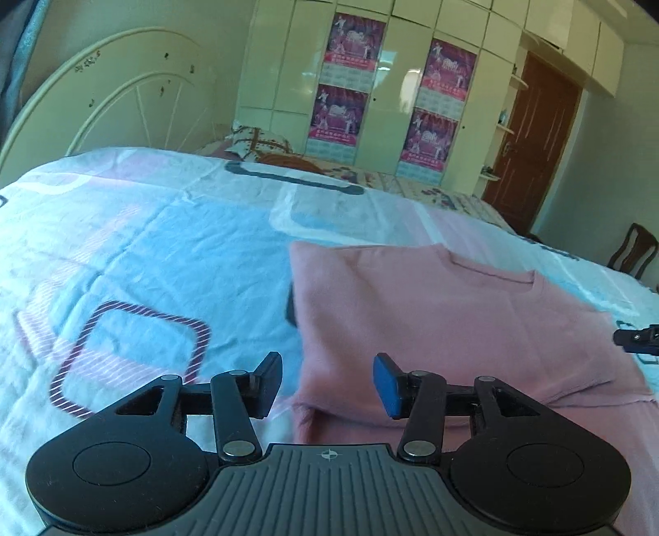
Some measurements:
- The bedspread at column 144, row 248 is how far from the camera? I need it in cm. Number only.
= 27.3
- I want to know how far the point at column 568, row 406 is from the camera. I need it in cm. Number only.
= 21.5
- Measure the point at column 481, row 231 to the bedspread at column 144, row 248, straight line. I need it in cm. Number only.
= 53.0
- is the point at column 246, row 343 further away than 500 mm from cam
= no
